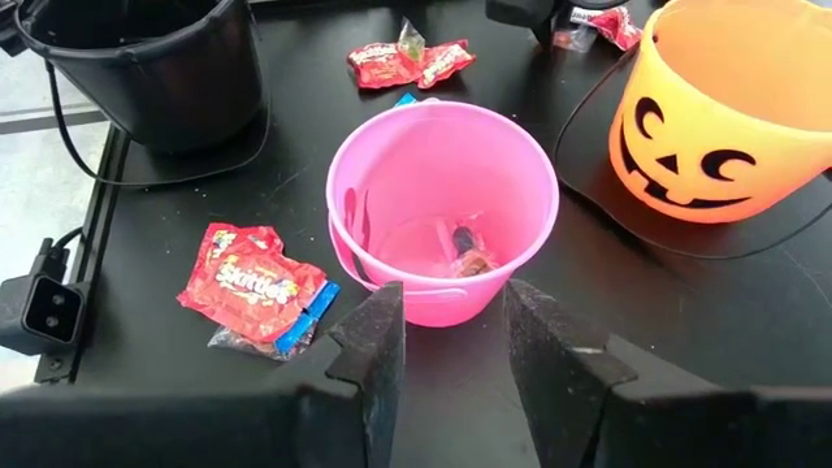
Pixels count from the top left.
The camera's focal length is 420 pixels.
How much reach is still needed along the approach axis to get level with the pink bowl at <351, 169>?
7.6 in
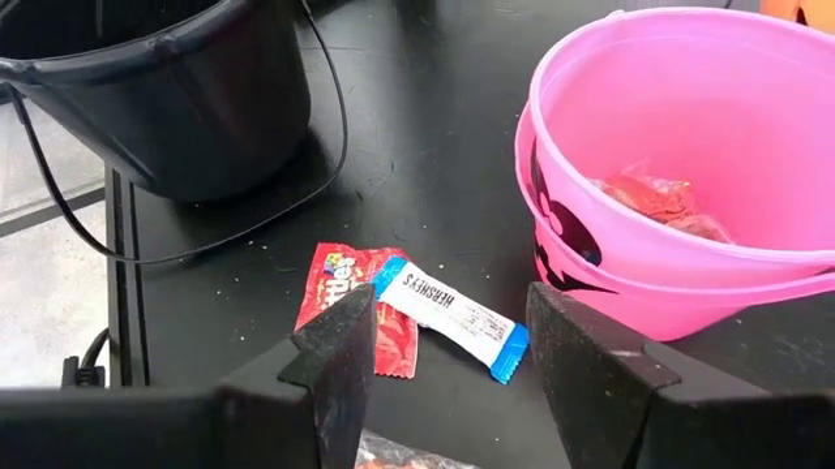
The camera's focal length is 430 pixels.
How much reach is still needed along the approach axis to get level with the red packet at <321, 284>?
5.4 in
